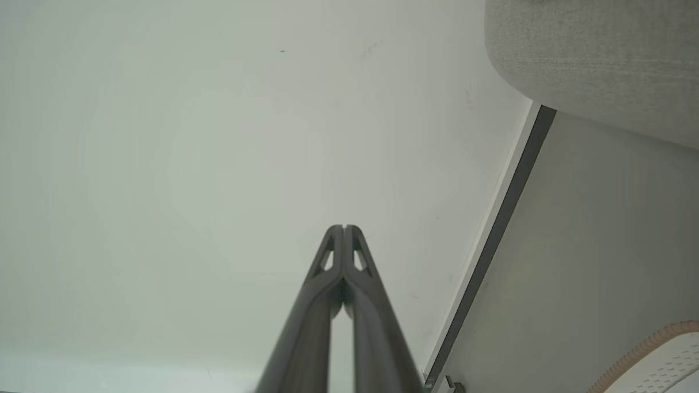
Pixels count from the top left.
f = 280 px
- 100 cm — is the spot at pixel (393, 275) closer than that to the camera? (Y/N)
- Y
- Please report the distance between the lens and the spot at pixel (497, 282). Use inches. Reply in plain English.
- In this image, the depth of the spot at pixel (497, 282) is roughly 29.9 in.
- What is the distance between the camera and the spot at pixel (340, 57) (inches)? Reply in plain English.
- From where the picture was taken, the spot at pixel (340, 57) is about 21.4 in away.
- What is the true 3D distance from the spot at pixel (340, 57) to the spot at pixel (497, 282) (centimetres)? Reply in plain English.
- Taking depth into account, the spot at pixel (340, 57) and the spot at pixel (497, 282) are 68.9 cm apart.
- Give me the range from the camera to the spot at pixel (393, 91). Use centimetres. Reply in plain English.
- The depth of the spot at pixel (393, 91) is 57.6 cm.
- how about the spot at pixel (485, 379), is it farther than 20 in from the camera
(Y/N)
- Y
